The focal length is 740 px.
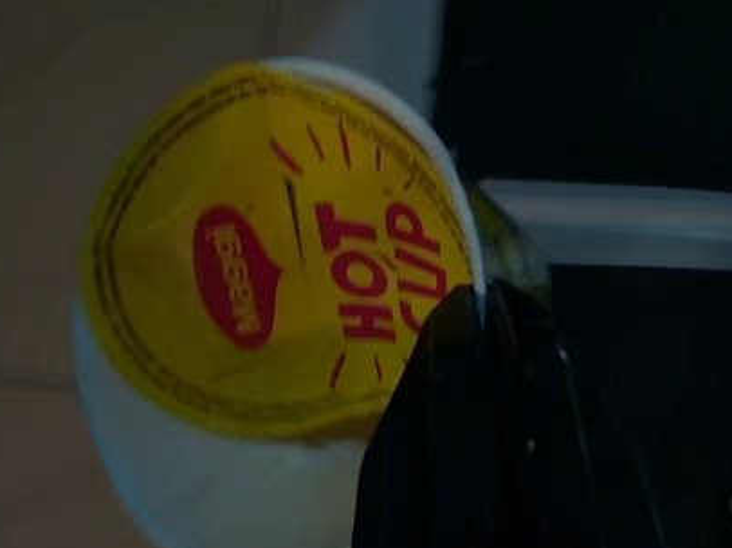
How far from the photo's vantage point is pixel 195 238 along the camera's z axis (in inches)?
5.55

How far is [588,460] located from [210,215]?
0.090 m

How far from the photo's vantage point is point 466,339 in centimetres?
8.9

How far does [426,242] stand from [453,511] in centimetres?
6.9

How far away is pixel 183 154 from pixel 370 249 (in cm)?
3.9

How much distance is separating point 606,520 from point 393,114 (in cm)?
8.1

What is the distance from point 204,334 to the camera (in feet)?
0.464

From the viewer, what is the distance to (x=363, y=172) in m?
0.135

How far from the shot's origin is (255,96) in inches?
5.31

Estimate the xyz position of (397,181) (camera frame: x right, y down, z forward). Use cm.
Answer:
(0.6, -1.7, 13.3)

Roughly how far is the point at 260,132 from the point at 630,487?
0.303 feet

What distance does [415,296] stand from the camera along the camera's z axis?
0.137 metres

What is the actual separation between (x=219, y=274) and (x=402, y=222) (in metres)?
0.036

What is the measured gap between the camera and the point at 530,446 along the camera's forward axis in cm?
7.4

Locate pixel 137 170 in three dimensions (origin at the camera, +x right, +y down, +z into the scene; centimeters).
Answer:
(-4.2, -1.9, 14.1)

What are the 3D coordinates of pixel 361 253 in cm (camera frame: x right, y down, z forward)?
(-0.1, -0.4, 13.9)

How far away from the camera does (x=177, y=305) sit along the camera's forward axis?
141 millimetres

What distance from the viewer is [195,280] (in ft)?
0.465
